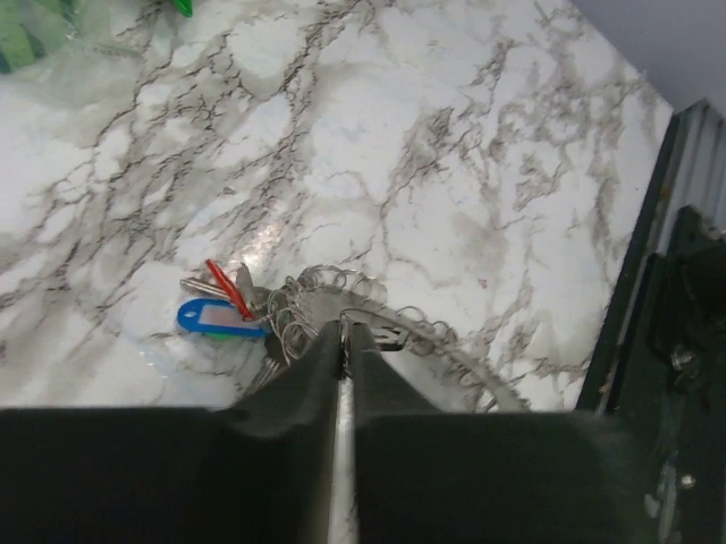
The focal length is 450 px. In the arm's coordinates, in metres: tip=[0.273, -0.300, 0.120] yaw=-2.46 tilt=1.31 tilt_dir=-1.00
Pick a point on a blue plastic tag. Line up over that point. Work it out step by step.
Blue plastic tag: pixel (208, 316)
Spot straight below the gripper: (273, 384)
Offset right in the image ≈ -0.039 m
Offset up in the image ≈ 0.029 m
Image right, in the arm's axes = (cos(yaw), sin(yaw)) = (cos(-2.46), sin(-2.46)) = (-0.777, -0.630)
Image up, in the arm's axes = (-sin(yaw), cos(yaw)) = (0.630, -0.777)
Move = offset right × image right + offset up × image up = -0.039 × (-0.777, -0.630) + 0.029 × (0.630, -0.777) = (0.049, 0.002) m
New position = tip + move = (0.273, -0.300) + (0.049, 0.002) = (0.322, -0.298) m
Distance to move = √(0.049² + 0.002²) = 0.049 m
Lined up before moving (within 0.02 m)? 0.049 ≥ 0.02, so no
